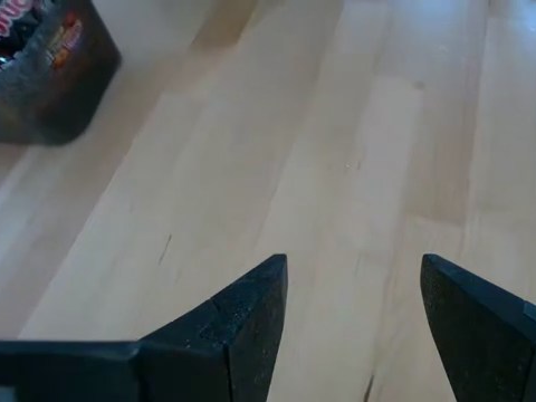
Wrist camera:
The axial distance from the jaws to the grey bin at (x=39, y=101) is 20.0 cm.
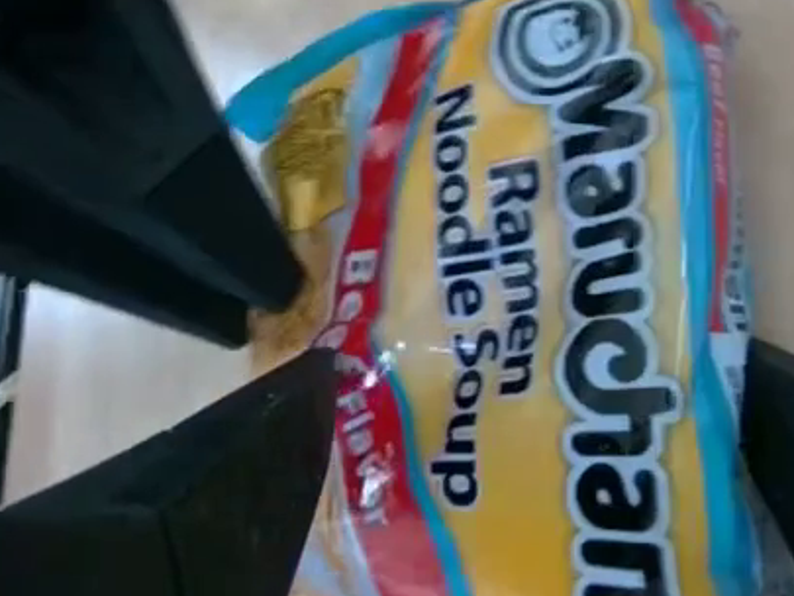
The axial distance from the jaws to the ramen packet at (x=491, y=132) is 1.0 cm.
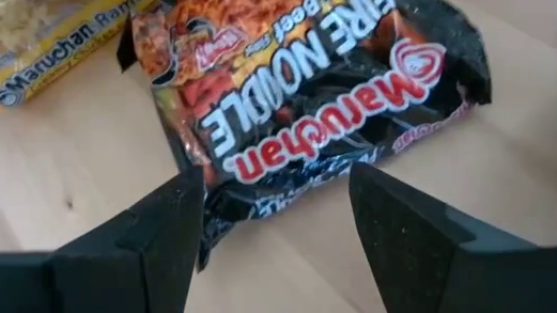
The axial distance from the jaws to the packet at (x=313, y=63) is 3.5 cm.
